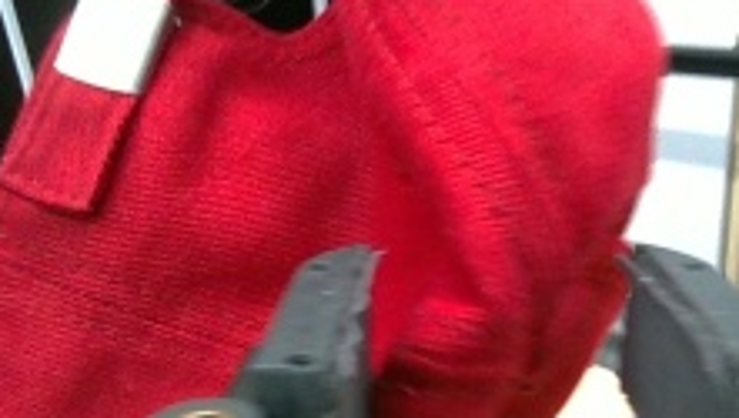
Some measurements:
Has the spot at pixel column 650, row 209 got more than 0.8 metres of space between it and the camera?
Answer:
yes
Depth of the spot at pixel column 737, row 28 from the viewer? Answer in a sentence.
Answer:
The z-distance from the camera to the spot at pixel column 737, row 28 is 1.252 metres.
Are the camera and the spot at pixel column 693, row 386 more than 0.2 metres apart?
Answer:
no
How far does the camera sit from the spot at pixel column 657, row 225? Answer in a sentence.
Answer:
The range from the camera to the spot at pixel column 657, row 225 is 1.462 metres.
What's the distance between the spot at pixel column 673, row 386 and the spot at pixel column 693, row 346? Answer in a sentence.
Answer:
The segment joining the spot at pixel column 673, row 386 and the spot at pixel column 693, row 346 has a length of 0.008 metres.
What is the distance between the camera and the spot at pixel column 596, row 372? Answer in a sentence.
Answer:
The spot at pixel column 596, row 372 lies at roughly 0.560 metres from the camera.
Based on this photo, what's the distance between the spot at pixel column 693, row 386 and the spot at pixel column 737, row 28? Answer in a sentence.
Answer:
The Euclidean distance from the spot at pixel column 693, row 386 to the spot at pixel column 737, row 28 measures 1.368 metres.
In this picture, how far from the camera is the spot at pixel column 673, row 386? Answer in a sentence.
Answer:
Along the camera's viewing axis, the spot at pixel column 673, row 386 is 0.083 metres out.
